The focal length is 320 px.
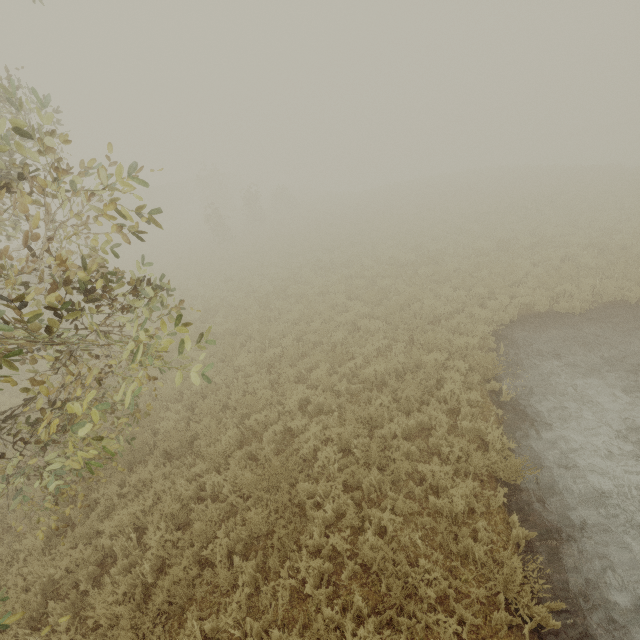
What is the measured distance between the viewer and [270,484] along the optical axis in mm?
6082

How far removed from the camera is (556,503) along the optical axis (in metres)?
5.33

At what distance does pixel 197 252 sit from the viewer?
2552 cm

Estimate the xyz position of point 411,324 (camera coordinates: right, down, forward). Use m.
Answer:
(2.83, 0.14, 9.88)

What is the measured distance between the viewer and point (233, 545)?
213 inches

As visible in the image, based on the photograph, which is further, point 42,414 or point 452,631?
point 42,414

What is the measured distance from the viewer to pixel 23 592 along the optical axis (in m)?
5.04

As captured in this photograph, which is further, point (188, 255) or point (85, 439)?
point (188, 255)

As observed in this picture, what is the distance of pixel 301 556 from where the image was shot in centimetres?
516

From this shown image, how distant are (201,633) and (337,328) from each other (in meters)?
8.06

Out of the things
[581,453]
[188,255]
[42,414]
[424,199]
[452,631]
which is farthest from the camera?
[424,199]

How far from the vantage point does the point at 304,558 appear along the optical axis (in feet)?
15.8

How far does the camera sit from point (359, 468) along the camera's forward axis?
19.7 feet

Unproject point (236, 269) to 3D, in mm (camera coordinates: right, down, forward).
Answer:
(-5174, -3129, 19828)

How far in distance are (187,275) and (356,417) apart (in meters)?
17.6

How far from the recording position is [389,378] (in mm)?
8414

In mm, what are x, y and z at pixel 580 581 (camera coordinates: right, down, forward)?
(3590, 3604, 4410)

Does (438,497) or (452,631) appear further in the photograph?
(438,497)

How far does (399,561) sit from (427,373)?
4351mm

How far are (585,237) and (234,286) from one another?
16856 millimetres

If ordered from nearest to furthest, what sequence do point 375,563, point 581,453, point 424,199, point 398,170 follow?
point 375,563
point 581,453
point 424,199
point 398,170

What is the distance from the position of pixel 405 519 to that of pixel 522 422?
11.1 ft
